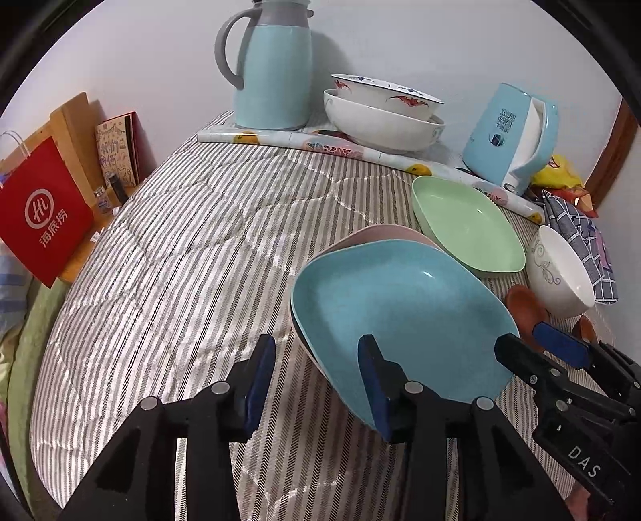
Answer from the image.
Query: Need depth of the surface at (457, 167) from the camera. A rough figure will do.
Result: It's about 14 in away.
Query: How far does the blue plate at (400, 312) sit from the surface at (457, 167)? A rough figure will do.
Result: 14 in or so.
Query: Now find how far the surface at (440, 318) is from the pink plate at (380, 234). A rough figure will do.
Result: They're about 3 in apart.
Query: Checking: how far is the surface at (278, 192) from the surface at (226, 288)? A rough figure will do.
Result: Just about 5 in.
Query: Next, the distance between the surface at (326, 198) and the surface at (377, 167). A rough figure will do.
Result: They're about 4 in apart.
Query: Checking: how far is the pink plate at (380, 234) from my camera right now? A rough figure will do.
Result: 7 in or so.
